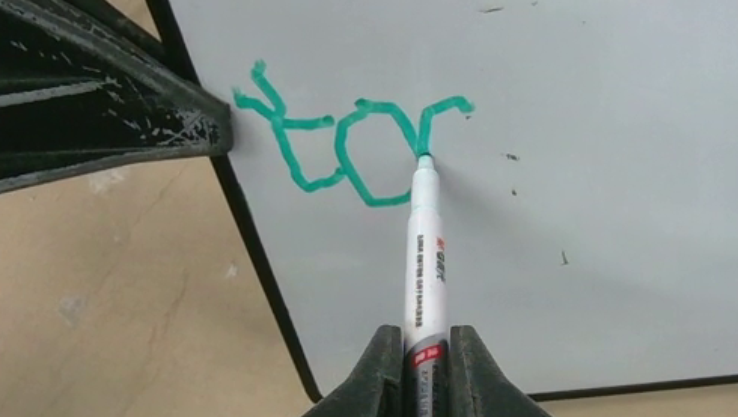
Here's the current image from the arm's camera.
The camera is separated from the white marker at [423, 262] by 16.1 cm.
The z-distance from the camera to the point at [696, 36] is 17.4 cm.
The point at [366, 288] sits 23.9 cm from the camera.
As far as I can tell, the point at [601, 166] is 20.0 cm from the camera.
